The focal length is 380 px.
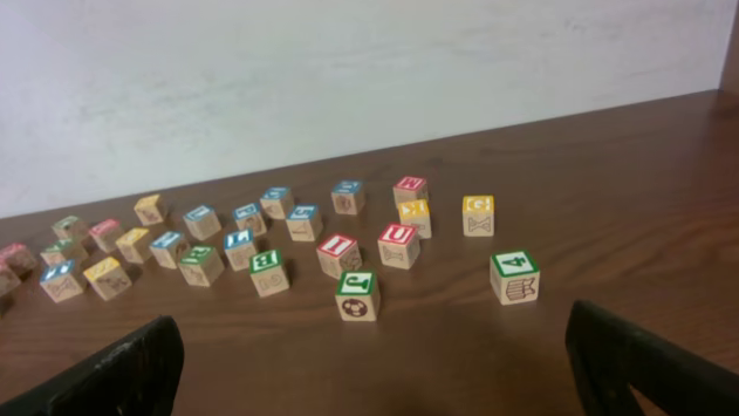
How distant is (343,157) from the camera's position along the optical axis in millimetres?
620

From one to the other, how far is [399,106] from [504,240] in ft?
0.978

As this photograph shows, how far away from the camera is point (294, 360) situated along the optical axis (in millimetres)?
299

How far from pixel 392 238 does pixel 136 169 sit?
49.3cm

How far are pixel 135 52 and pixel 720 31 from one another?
2.785 feet

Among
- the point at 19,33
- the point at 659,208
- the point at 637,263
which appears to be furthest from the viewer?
the point at 19,33

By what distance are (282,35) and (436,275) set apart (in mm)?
399

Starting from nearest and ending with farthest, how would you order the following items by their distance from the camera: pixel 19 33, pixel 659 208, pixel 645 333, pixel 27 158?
pixel 645 333 → pixel 659 208 → pixel 19 33 → pixel 27 158

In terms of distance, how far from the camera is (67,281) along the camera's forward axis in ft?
1.344

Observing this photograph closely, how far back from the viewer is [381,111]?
1.943 feet

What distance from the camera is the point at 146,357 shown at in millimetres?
80

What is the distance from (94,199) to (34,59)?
229 mm

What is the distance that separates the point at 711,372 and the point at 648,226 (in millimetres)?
363

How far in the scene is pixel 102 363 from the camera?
0.233 ft

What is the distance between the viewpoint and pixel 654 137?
50.1 cm

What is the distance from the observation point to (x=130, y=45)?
528 millimetres

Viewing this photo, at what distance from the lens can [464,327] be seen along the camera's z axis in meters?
0.299

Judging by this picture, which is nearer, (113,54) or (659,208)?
(659,208)

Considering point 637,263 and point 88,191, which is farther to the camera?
point 88,191

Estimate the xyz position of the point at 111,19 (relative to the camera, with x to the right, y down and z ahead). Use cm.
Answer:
(-35.4, -26.0, 51.1)

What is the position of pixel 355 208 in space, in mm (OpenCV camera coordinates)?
(-17, 0, 458)

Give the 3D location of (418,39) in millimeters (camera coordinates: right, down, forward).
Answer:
(70, -242, 542)

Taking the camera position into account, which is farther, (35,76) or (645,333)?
(35,76)
